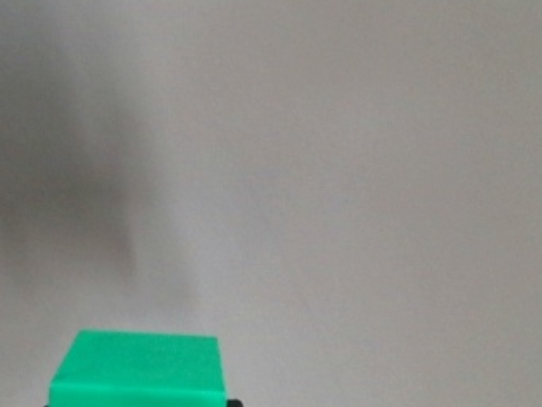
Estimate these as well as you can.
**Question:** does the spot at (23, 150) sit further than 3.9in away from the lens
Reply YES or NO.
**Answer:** YES

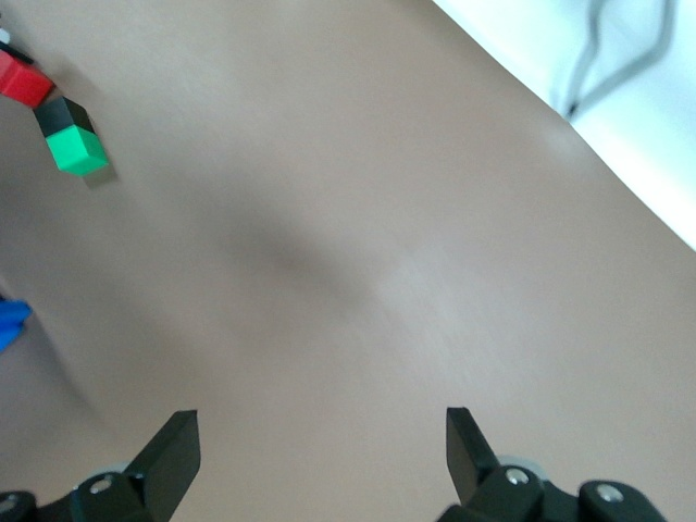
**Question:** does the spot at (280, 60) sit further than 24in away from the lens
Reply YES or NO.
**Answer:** NO

